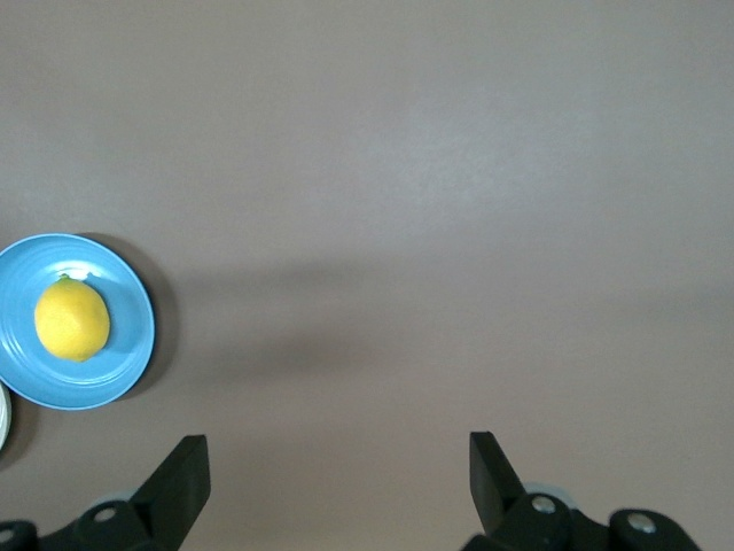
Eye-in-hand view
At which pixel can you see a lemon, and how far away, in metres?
(72, 320), 0.445 m
